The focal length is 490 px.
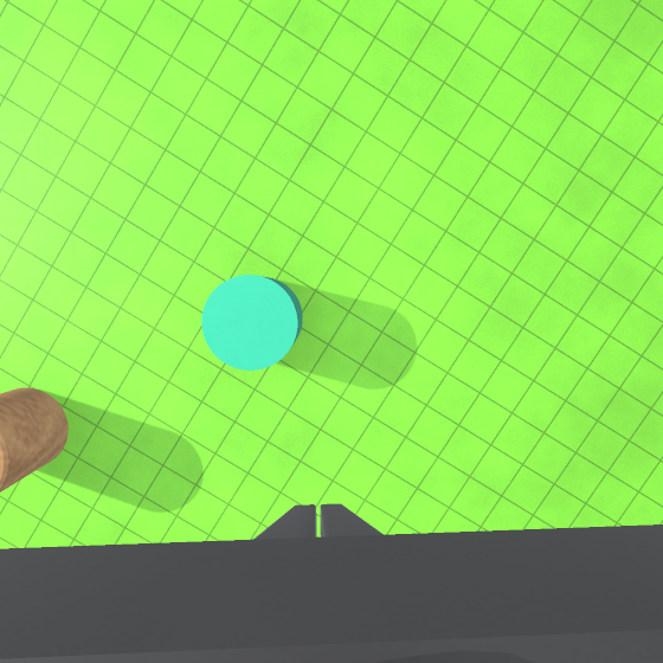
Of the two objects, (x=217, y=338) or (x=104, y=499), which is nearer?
(x=217, y=338)

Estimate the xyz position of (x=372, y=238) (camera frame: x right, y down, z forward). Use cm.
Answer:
(2.2, -4.9, 26.0)

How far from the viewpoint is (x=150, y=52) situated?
9.91 inches

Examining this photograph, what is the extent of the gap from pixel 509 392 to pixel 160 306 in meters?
0.193

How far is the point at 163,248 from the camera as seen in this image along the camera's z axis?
26.0 cm

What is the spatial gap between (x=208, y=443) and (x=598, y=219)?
0.239 metres

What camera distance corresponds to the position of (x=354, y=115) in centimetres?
25.4

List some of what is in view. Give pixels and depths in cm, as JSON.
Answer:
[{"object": "cylinder", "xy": [251, 321], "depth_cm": 22.4}]

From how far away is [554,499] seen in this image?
27.2cm

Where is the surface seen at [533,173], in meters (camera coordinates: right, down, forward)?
(0.105, -0.082, 0.257)

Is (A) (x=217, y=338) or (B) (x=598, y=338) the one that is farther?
(B) (x=598, y=338)

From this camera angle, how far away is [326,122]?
25.5 centimetres

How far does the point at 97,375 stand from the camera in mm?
266

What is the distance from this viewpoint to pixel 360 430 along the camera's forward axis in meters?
0.269

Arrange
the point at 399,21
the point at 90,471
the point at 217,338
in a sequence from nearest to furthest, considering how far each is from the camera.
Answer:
1. the point at 217,338
2. the point at 399,21
3. the point at 90,471

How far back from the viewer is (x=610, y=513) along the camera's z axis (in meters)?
0.273

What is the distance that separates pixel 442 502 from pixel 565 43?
0.816 ft

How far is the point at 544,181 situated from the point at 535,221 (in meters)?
0.021
